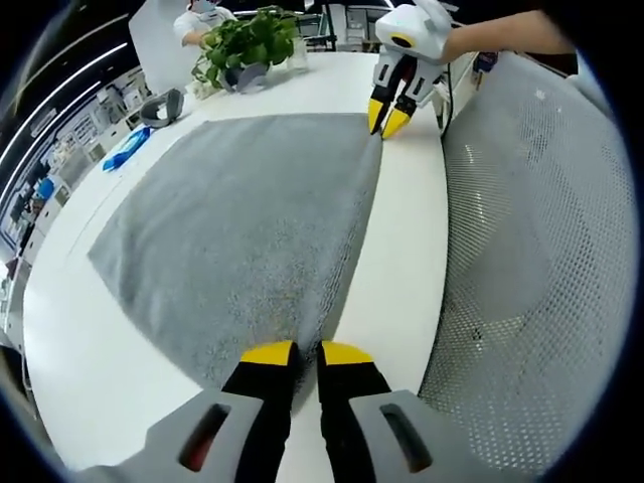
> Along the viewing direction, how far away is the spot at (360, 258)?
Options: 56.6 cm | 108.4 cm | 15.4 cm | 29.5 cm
15.4 cm
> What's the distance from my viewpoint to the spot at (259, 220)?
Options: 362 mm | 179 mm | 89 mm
179 mm
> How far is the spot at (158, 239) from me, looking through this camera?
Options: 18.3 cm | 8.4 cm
18.3 cm
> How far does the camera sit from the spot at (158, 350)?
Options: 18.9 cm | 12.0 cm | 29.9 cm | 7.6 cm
12.0 cm
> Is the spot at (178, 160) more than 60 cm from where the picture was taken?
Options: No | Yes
No
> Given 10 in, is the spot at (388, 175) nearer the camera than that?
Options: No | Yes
Yes
